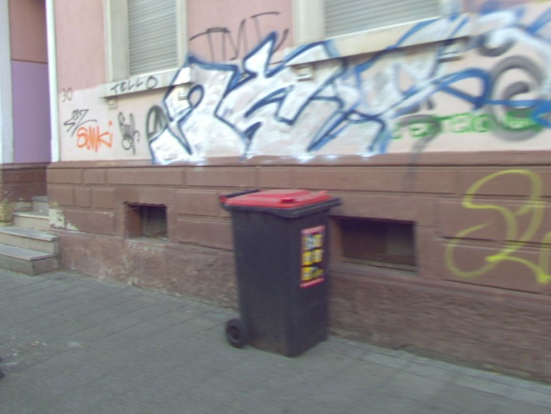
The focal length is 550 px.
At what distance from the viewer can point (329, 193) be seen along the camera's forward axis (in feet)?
12.4

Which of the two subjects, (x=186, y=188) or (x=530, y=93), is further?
(x=186, y=188)

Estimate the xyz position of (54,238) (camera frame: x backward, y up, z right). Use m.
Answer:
(-6.31, -0.35, -2.54)

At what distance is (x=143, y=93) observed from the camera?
17.4 ft

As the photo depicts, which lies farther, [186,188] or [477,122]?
[186,188]

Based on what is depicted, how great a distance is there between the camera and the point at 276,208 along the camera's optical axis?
11.4 ft

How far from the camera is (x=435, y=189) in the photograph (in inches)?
136

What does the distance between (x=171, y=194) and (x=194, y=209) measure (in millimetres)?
330

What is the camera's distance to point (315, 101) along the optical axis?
4.03 metres

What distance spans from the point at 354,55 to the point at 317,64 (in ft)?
0.99

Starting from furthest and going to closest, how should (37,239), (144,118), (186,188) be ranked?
(37,239)
(144,118)
(186,188)

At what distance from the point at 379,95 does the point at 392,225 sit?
34.9 inches

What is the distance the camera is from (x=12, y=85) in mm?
7462

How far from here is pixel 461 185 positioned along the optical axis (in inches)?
132

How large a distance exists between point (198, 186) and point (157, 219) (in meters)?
0.98

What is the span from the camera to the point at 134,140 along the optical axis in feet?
18.0

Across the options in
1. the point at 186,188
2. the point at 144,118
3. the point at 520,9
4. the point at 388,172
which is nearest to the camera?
the point at 520,9

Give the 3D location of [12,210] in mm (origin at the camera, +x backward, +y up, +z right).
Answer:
(-7489, -53, -3630)

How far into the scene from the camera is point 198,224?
4845mm

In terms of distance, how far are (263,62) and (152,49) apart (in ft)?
5.43

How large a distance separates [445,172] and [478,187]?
0.21 metres

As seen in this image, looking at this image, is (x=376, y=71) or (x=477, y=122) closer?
(x=477, y=122)

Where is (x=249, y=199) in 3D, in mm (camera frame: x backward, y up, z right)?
(-3613, 48, -171)
